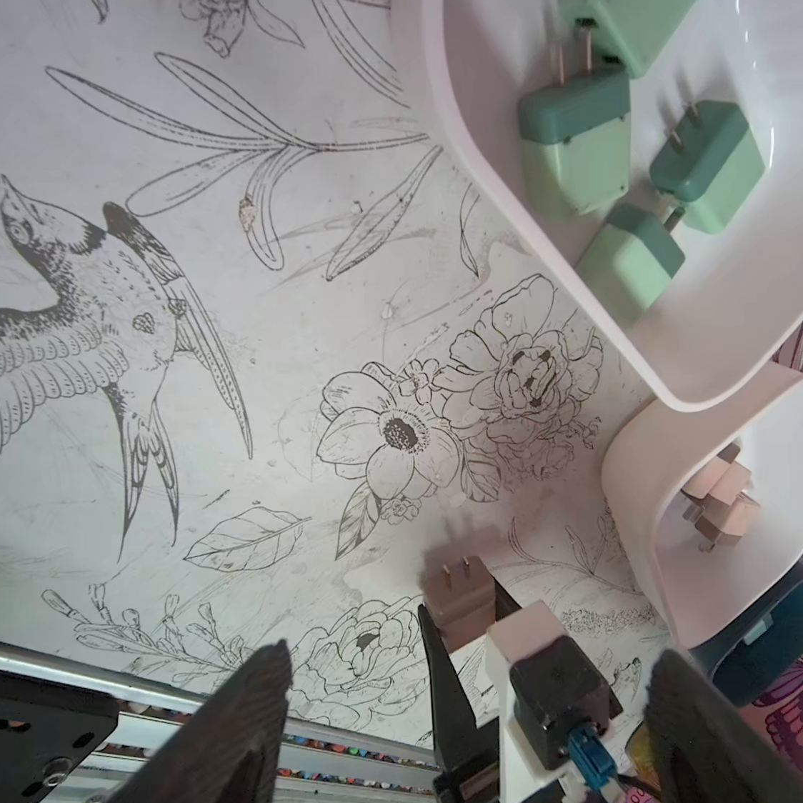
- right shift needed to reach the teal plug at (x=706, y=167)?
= yes
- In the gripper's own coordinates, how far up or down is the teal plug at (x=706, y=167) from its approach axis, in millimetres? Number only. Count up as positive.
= 79
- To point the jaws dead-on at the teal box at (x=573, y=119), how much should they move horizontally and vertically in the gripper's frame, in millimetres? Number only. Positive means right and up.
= [40, 96]
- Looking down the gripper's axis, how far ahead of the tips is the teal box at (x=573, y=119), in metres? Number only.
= 0.154
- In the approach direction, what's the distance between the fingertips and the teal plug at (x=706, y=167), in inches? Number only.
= 7.5
